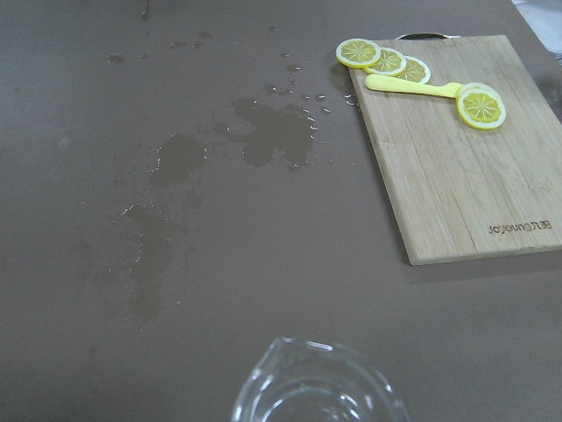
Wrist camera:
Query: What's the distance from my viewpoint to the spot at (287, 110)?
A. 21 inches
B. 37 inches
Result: A. 21 inches
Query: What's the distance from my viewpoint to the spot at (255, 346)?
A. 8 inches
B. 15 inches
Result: B. 15 inches
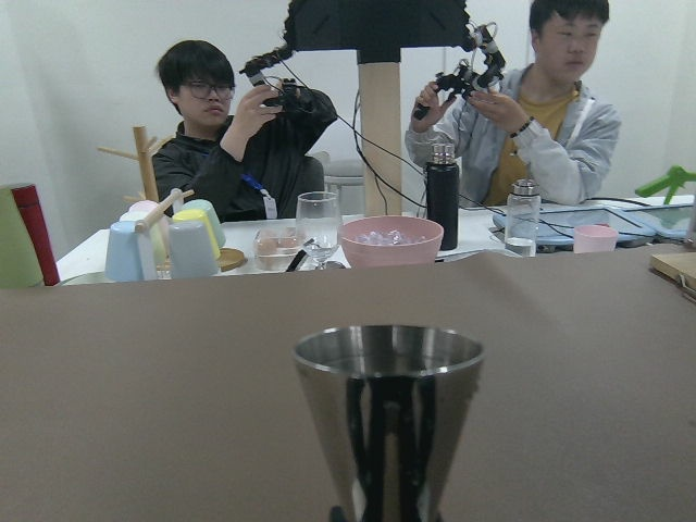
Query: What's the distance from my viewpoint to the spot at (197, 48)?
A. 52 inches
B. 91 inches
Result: A. 52 inches
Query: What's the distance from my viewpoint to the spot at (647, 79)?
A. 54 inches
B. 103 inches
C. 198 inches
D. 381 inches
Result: B. 103 inches
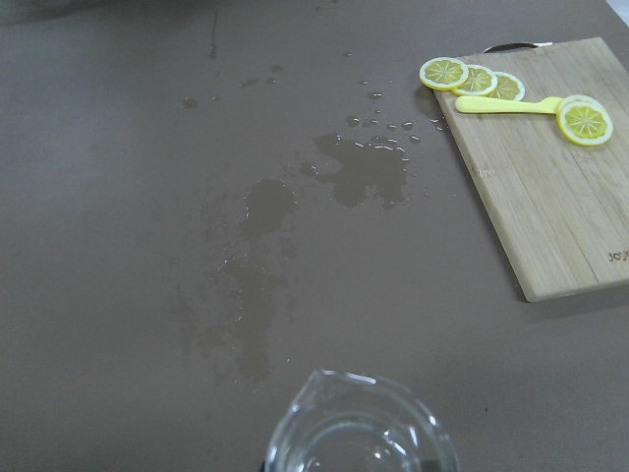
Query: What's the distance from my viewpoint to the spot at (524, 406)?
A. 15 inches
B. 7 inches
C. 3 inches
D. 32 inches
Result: A. 15 inches
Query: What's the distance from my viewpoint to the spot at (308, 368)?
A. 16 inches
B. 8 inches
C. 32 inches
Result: A. 16 inches
